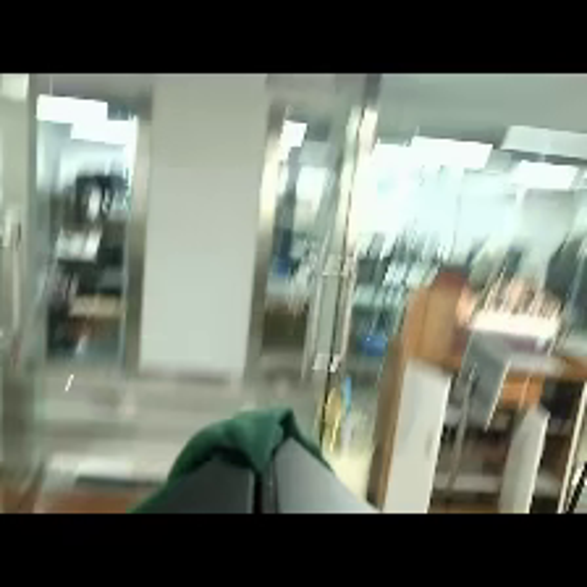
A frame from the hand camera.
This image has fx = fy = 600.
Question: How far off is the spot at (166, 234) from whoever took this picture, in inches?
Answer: 100.7 in.

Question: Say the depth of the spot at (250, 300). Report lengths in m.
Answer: 2.612 m.

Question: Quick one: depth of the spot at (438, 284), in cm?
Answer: 243.5 cm.

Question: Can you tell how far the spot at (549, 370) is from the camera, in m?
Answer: 2.431 m.

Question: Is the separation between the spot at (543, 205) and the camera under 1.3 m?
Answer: Nope.

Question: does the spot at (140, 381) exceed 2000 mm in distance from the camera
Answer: Yep.

